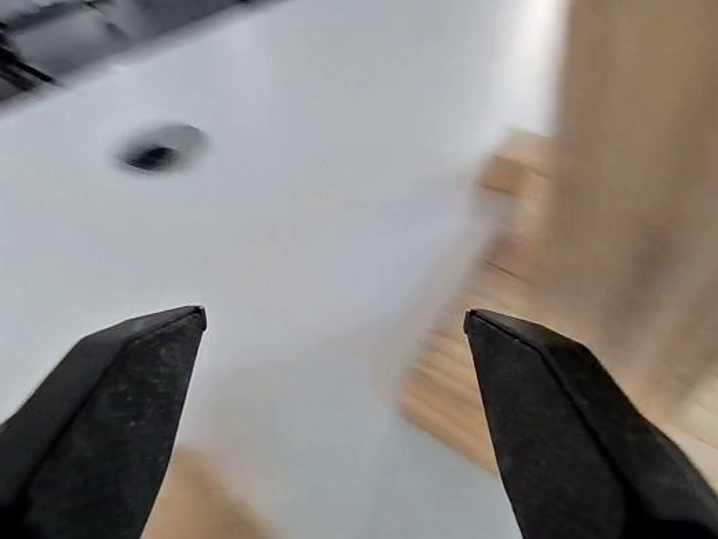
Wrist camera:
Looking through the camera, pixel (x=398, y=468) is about six inches away.
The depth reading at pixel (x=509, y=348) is three inches.
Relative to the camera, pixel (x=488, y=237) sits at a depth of nine inches.
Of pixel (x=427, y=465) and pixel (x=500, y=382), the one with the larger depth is pixel (x=427, y=465).
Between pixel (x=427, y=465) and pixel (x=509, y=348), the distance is four inches.
